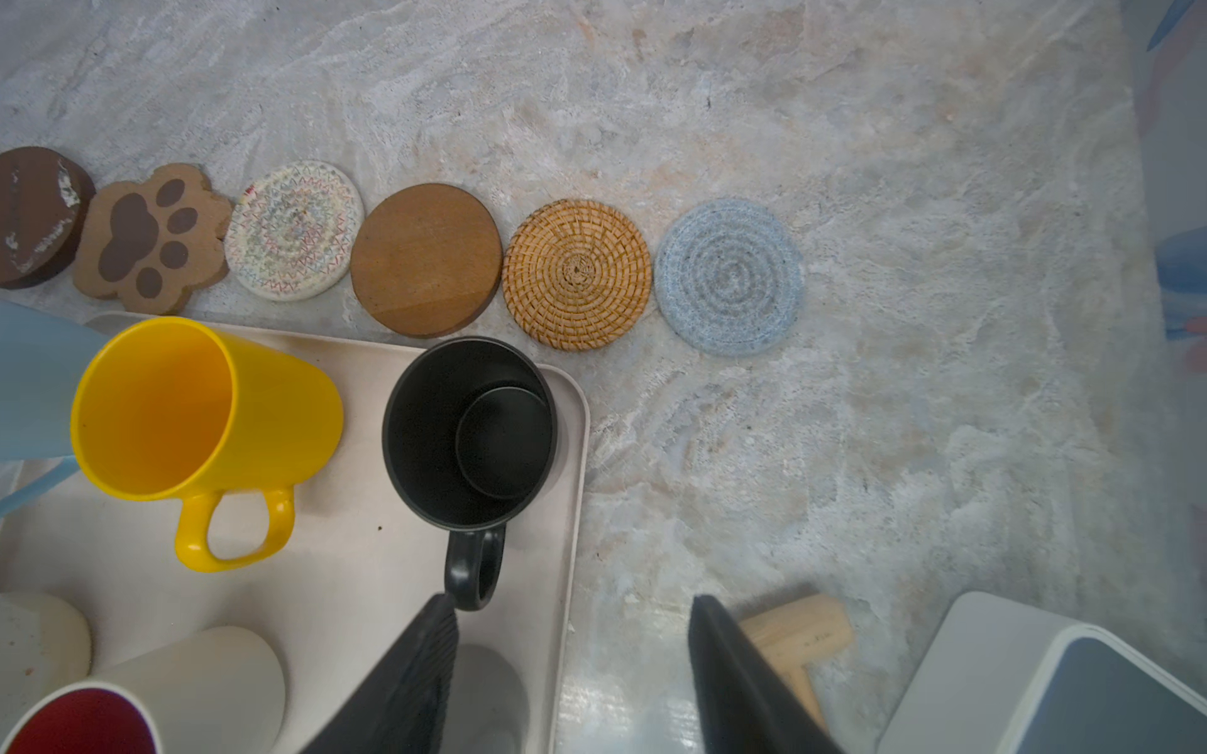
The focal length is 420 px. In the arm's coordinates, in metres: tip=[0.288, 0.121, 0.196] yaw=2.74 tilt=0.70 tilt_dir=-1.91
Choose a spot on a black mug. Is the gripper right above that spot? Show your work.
Black mug: pixel (471, 417)
Where the gripper would land: (582, 529)
Gap right in the picture: about -0.073 m
Gap up in the picture: about 0.068 m
Picture right, in the arm's axes = (cos(yaw), sin(yaw)) = (cos(2.74), sin(2.74)) = (-0.920, 0.391)
Picture up, in the arm's axes = (-sin(yaw), cos(yaw)) = (-0.391, -0.920)
Move = gap right * picture right + gap up * picture up = -0.073 * (-0.920, 0.391) + 0.068 * (-0.391, -0.920) = (0.041, -0.091) m
New position = tip + move = (0.288, 0.121) + (0.041, -0.091) = (0.329, 0.030) m
Distance to move = sqrt(0.041^2 + (-0.091)^2) = 0.100 m
Lined up (within 0.02 m)? 0.100 >= 0.02, so no
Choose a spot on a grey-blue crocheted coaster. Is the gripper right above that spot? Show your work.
Grey-blue crocheted coaster: pixel (727, 265)
Where the gripper would land: (582, 529)
Gap right in the picture: about 0.104 m
Gap up in the picture: about 0.165 m
Picture right, in the arm's axes = (cos(yaw), sin(yaw)) = (cos(2.74), sin(2.74)) = (-0.920, 0.391)
Picture up, in the arm's axes = (-sin(yaw), cos(yaw)) = (-0.391, -0.920)
Move = gap right * picture right + gap up * picture up = 0.104 * (-0.920, 0.391) + 0.165 * (-0.391, -0.920) = (-0.160, -0.111) m
New position = tip + move = (0.288, 0.121) + (-0.160, -0.111) = (0.128, 0.010) m
Distance to move = sqrt((-0.160)^2 + (-0.111)^2) = 0.195 m
Lined up (within 0.02 m)? 0.195 >= 0.02, so no
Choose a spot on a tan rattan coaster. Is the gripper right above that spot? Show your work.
Tan rattan coaster: pixel (576, 262)
Where the gripper would land: (582, 529)
Gap right in the picture: about -0.002 m
Gap up in the picture: about 0.171 m
Picture right, in the arm's axes = (cos(yaw), sin(yaw)) = (cos(2.74), sin(2.74)) = (-0.920, 0.391)
Picture up, in the arm's axes = (-sin(yaw), cos(yaw)) = (-0.391, -0.920)
Move = gap right * picture right + gap up * picture up = -0.002 * (-0.920, 0.391) + 0.171 * (-0.391, -0.920) = (-0.065, -0.158) m
New position = tip + move = (0.288, 0.121) + (-0.065, -0.158) = (0.223, -0.037) m
Distance to move = sqrt((-0.065)^2 + (-0.158)^2) = 0.171 m
Lined up (within 0.02 m)? 0.171 >= 0.02, so no
